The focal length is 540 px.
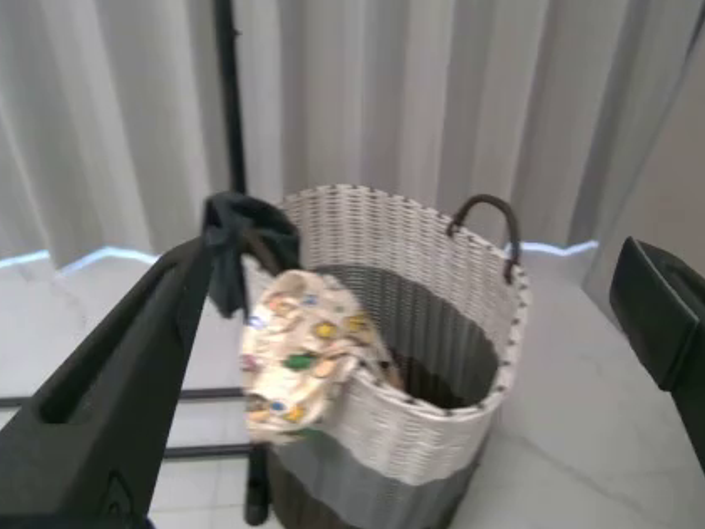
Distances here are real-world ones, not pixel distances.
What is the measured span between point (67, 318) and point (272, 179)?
0.585 meters

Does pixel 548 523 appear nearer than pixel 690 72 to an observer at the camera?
Yes

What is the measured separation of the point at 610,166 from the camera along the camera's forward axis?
152.7cm

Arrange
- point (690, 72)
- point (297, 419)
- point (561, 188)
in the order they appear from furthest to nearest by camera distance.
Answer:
point (561, 188)
point (690, 72)
point (297, 419)

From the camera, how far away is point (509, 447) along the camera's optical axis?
980 millimetres

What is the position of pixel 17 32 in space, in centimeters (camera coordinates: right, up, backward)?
(-73.3, 50.8, -119.9)

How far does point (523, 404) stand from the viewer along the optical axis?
107.5 cm

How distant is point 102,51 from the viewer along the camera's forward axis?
1222 mm

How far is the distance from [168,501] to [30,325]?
0.609 meters

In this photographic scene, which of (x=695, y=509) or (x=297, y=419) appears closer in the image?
(x=297, y=419)

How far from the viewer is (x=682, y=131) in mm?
1177

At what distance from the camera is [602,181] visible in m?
1.549

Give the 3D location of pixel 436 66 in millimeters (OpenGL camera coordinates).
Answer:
(201, 476, -1289)

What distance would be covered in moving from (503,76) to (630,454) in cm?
90.3

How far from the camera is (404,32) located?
4.144ft

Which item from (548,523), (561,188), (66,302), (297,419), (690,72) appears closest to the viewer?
(297,419)

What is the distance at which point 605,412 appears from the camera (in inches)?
41.86

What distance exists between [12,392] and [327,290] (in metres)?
0.867

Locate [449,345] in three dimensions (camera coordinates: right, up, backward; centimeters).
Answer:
(15.9, -13.3, -87.6)

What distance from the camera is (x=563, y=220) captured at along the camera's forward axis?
5.176 feet

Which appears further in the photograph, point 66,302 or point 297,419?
point 66,302

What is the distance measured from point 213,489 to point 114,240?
86.6cm

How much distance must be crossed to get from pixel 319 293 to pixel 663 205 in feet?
3.413
